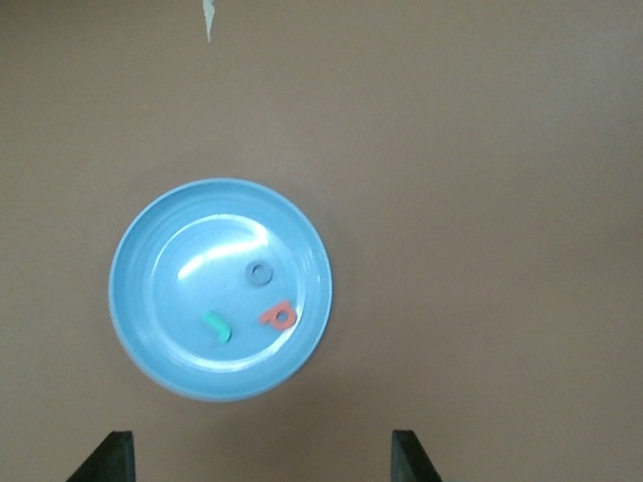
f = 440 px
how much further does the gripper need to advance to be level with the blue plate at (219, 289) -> roughly 25.0 centimetres
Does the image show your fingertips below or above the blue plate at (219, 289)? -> below
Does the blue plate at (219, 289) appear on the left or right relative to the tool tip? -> left
